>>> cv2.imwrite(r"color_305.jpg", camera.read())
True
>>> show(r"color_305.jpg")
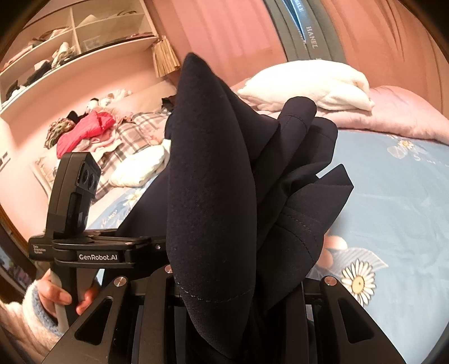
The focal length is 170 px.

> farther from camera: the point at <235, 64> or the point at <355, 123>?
That would be the point at <235, 64>.
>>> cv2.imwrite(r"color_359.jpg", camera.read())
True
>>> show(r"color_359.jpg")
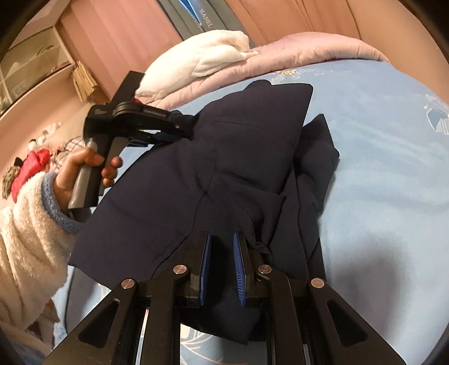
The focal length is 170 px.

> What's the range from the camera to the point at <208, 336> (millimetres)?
Roughly 94 millimeters.
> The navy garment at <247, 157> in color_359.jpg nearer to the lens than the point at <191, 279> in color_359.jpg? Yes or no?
No
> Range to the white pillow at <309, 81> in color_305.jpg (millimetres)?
It's roughly 434 millimeters from the lens.
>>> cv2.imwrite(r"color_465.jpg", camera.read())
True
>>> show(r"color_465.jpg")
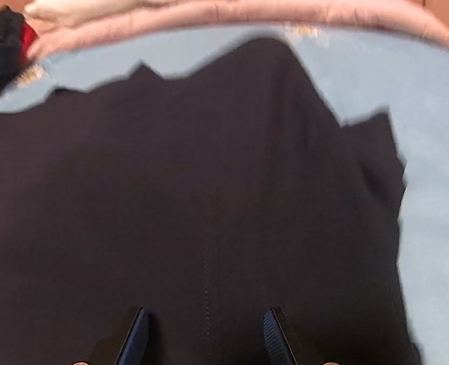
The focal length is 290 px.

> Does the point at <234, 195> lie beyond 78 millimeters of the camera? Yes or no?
Yes
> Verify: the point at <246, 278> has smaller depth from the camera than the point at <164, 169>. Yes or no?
Yes
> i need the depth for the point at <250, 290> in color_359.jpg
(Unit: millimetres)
Somewhere near 67 millimeters.
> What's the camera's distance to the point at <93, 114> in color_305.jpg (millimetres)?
It's 681 millimeters away.
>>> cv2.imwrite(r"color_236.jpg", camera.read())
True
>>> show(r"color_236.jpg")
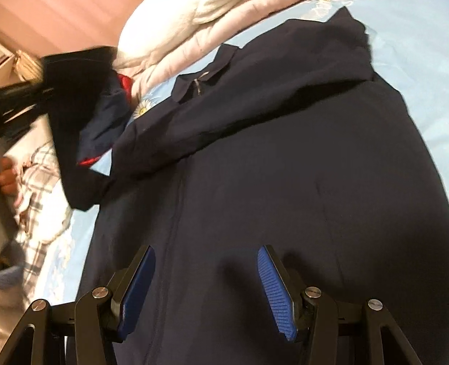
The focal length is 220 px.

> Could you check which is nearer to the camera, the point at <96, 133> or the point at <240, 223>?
The point at <240, 223> is nearer the lens.
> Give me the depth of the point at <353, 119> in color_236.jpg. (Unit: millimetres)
Looks like 160 millimeters.
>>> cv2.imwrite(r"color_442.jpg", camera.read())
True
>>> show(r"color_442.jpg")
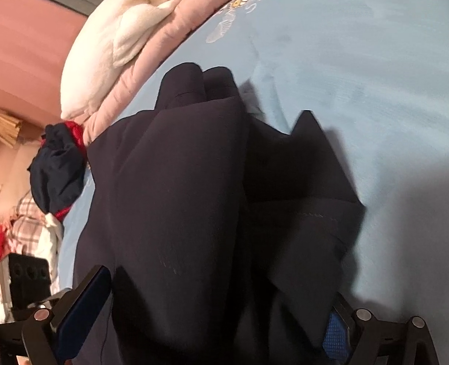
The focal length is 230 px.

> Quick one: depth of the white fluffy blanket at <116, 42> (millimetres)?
It's 430 millimeters away.
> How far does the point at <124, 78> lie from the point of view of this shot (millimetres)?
Estimated at 525 millimeters.
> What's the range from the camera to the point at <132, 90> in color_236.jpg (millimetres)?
Roughly 665 millimeters.
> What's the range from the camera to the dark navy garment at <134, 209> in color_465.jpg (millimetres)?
Around 182 millimeters.
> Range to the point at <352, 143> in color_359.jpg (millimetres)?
Around 149 millimeters.
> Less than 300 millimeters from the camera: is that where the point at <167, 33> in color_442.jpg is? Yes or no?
No
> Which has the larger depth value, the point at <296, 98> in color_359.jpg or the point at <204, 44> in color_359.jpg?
My answer is the point at <204, 44> in color_359.jpg.
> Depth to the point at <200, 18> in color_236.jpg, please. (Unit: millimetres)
Looks like 464 millimeters.
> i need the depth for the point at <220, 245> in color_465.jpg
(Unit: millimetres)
Maybe 162 millimeters.
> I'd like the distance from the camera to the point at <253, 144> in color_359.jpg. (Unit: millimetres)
About 130 millimeters.
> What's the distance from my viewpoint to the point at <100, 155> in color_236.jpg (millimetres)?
It's about 663 millimeters away.
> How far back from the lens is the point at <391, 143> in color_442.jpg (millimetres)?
93 millimeters, roughly.
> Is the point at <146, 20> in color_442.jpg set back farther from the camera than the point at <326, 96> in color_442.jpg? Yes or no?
Yes
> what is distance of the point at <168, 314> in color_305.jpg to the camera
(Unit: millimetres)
I'd estimate 52 millimeters.
